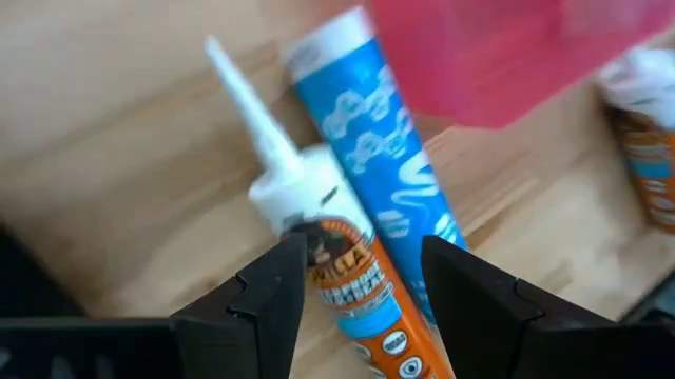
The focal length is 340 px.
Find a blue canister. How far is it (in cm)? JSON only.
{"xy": [341, 72], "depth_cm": 17.0}
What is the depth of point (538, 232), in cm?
33.6
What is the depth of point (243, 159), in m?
0.200
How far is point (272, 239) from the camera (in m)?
0.217
